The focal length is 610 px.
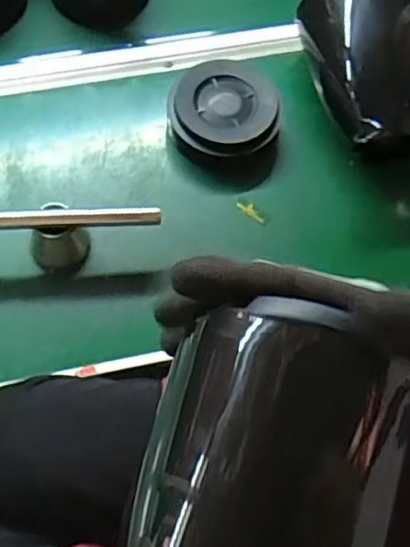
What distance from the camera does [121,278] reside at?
0.611m

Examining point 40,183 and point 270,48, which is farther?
point 270,48

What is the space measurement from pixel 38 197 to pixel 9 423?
0.758ft

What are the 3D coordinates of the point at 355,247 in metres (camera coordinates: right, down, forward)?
(0.158, -0.029, 0.659)

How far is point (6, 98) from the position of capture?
0.677m

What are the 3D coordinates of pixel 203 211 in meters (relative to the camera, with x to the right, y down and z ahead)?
(-0.002, -0.066, 0.645)

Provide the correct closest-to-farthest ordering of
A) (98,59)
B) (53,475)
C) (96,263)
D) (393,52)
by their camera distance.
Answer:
(53,475) → (96,263) → (98,59) → (393,52)

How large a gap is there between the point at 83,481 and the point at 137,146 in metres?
0.343

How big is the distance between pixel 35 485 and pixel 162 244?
0.831ft

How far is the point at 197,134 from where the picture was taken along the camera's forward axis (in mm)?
627

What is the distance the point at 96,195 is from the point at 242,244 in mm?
163

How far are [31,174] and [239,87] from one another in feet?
0.800

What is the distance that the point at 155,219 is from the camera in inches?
22.52

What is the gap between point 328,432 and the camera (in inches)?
13.67

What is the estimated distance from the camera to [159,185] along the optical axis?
0.645m

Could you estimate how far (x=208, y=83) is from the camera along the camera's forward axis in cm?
65.0

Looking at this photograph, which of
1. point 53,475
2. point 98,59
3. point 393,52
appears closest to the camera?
point 53,475

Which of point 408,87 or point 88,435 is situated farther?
point 408,87

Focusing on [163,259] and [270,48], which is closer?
[163,259]

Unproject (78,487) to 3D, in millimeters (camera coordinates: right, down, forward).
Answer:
(-103, 170, 501)

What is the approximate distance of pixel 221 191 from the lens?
0.655m

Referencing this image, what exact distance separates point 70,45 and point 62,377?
407mm

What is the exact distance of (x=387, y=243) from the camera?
0.663 meters
